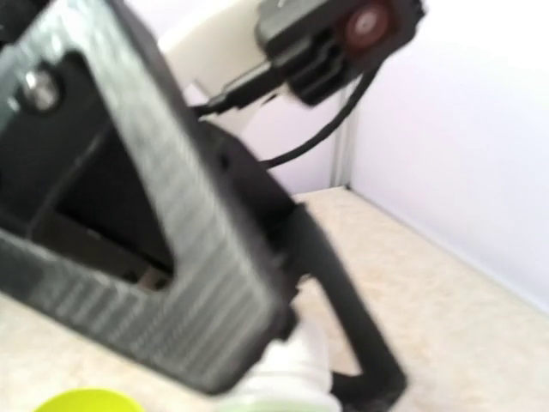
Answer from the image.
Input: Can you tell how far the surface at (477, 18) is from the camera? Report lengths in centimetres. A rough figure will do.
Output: 62 centimetres
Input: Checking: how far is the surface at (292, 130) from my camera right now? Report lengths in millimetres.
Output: 894 millimetres
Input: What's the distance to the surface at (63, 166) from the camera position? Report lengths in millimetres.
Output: 82 millimetres
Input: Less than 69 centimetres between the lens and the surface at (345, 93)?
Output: no
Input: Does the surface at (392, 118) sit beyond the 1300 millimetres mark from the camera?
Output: no
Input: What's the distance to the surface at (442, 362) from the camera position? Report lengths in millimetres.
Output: 480 millimetres
